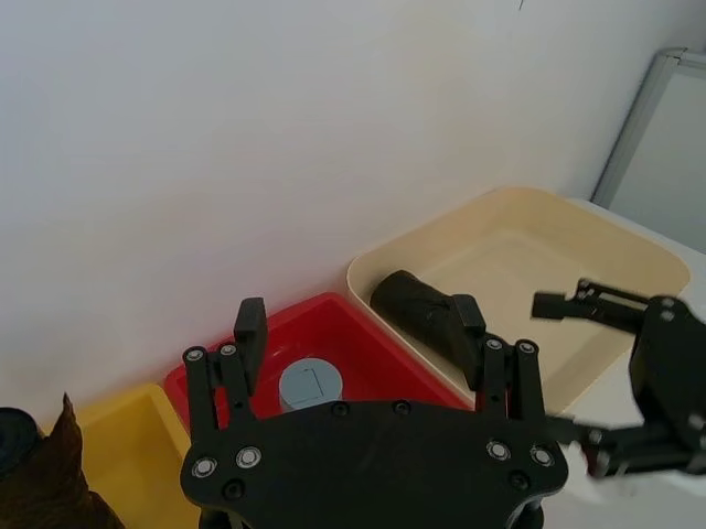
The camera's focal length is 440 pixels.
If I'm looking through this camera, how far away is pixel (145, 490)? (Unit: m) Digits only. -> 0.354
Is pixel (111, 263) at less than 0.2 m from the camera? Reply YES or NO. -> NO
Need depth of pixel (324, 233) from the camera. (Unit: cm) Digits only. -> 42.8
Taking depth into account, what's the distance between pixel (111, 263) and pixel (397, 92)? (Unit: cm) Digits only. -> 27.6
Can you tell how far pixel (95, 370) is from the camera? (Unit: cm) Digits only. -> 33.9
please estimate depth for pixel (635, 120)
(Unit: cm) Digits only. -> 78.0
